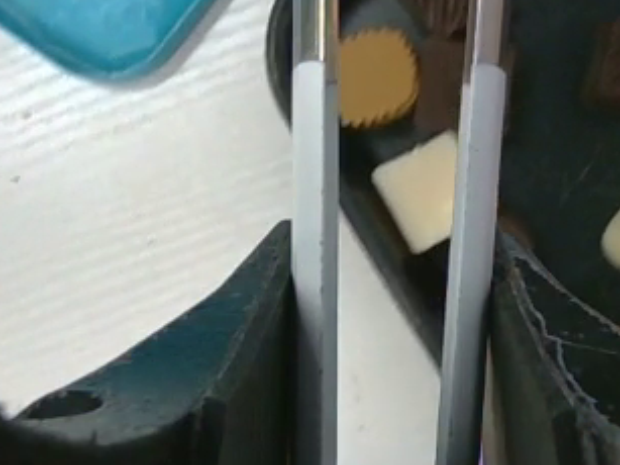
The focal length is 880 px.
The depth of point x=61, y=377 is 289 millimetres.
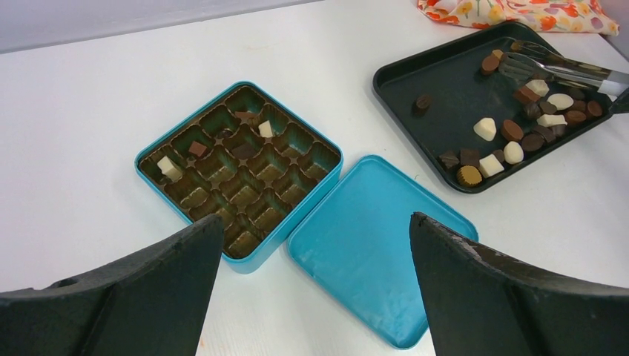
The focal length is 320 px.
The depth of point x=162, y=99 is 475 millimetres.
